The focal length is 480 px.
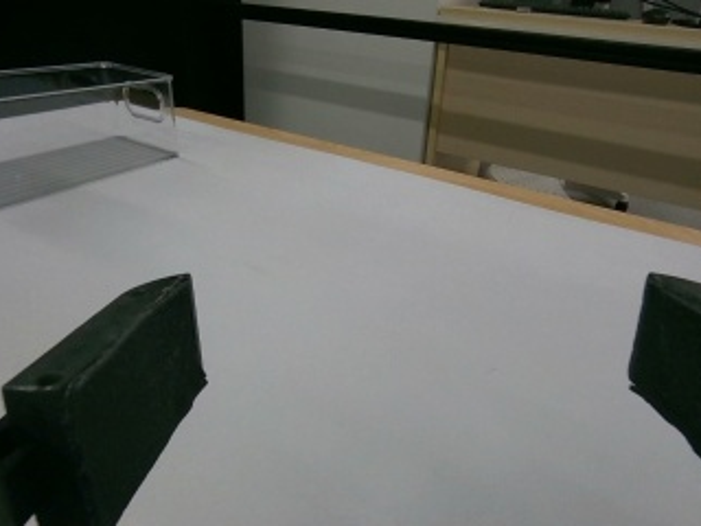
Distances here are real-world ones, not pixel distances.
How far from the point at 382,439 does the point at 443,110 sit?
1.442 metres

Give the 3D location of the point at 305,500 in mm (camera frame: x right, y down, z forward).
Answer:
(-16, 83, 167)

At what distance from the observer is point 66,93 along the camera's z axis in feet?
1.155

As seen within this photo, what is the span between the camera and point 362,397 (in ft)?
0.688

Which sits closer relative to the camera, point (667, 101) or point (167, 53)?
point (667, 101)

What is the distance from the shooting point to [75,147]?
38.3 cm

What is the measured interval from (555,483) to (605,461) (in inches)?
1.04

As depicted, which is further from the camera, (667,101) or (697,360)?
(667,101)

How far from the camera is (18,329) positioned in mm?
239

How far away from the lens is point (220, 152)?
0.488 m

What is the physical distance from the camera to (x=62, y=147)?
0.374m

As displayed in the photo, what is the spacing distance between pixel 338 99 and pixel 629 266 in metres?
1.455

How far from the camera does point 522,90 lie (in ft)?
4.396

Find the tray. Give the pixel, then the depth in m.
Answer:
[31,121], 0.349 m

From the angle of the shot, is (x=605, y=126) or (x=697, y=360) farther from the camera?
(x=605, y=126)

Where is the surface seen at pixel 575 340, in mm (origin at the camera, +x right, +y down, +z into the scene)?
(121, 42, 249)

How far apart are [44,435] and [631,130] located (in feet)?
4.786

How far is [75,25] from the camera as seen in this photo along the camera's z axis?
1.050 metres
